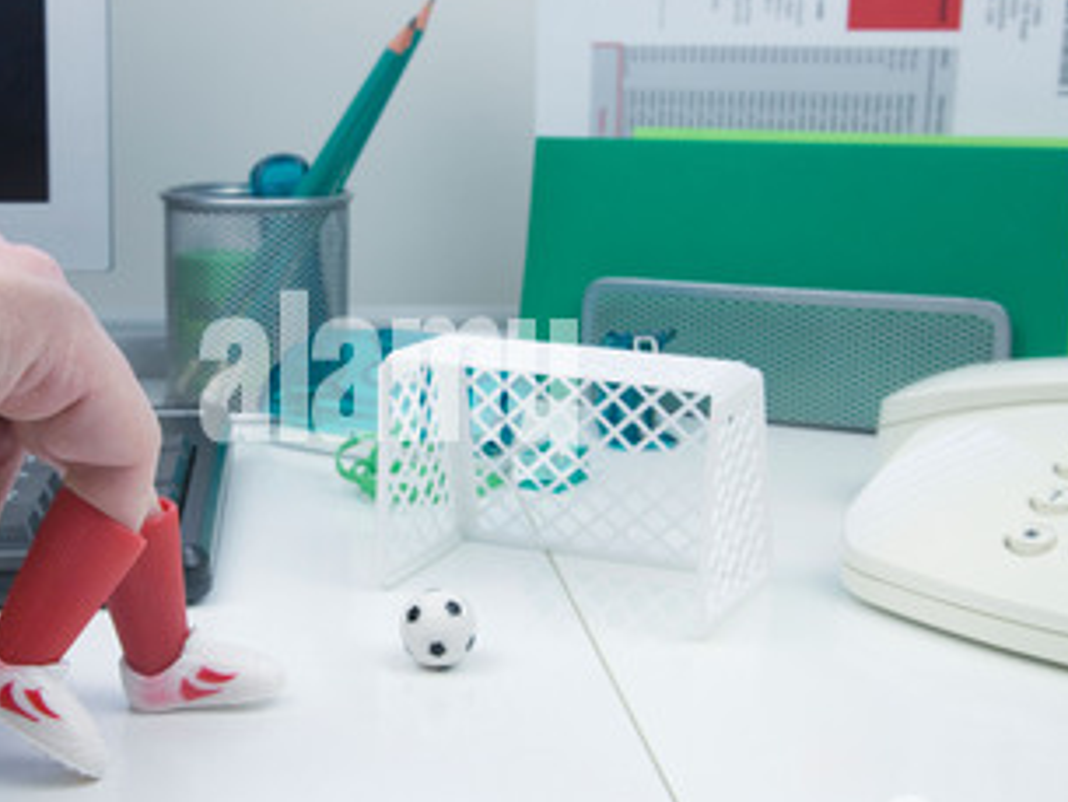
**Any idea how far the red sock on finger at x=64, y=583 is from the green paper folder at x=810, y=222 in cm? Roughly is fine.**
39 cm

**Looking at this photo, what's the depth of the green pencil at x=365, y=110 in cm? Roughly is fine.**
94 cm

**From where this photo was taken, how far away is the green paper folder at x=810, y=222 in cm? Roughly is fine.**
92 cm

**Does the red sock on finger at x=64, y=583 fall at a range of less than 100 cm from the camera?**
yes

**Between point x=849, y=358 and the white miniature shoe at x=204, y=677, what's closest to the camera?**
the white miniature shoe at x=204, y=677

**Report the depth value at point x=509, y=215. Give it in cm. Roughly is fine.**
110 cm

